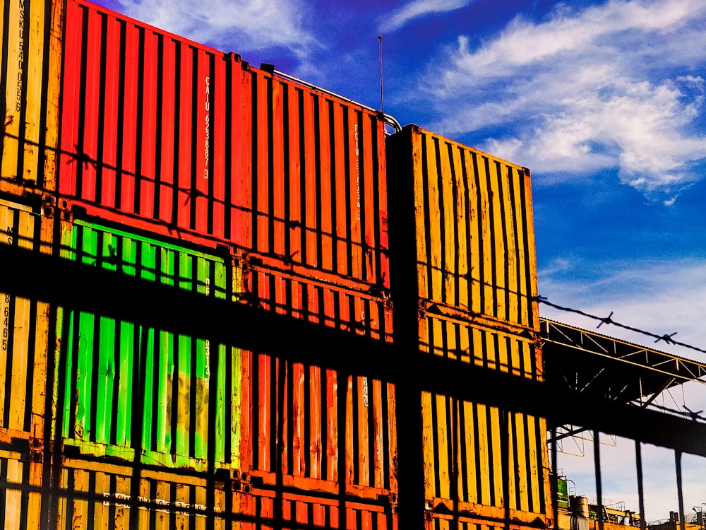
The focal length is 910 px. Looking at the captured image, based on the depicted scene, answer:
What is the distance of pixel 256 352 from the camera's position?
1612cm

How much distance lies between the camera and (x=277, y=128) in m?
17.8

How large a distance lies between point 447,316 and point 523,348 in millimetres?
2315

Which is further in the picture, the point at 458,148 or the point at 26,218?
the point at 458,148

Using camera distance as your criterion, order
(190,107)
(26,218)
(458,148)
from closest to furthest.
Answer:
1. (26,218)
2. (190,107)
3. (458,148)

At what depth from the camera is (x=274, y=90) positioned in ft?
59.4

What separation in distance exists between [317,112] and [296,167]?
1511 millimetres

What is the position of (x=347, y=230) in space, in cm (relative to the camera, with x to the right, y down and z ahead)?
(-11, -69, 1838)

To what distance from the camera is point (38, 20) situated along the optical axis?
49.9ft

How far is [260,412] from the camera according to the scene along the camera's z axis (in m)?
15.8

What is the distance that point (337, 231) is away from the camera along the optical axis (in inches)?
715

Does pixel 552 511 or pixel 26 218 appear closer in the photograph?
pixel 26 218

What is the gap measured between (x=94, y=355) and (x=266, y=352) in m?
3.27

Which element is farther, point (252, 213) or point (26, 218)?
point (252, 213)

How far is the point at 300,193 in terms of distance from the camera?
17.8m

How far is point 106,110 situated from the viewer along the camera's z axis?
1554cm

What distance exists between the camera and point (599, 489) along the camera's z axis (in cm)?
2108

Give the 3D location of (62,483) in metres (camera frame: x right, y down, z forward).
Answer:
(-4.23, 3.17, 13.24)

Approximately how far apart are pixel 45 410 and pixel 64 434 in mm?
452

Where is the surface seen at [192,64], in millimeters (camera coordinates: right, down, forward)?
(-3010, -3751, 17062)

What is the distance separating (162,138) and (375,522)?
312 inches

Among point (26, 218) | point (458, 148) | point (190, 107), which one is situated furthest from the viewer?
point (458, 148)

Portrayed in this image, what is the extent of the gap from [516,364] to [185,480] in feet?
27.6
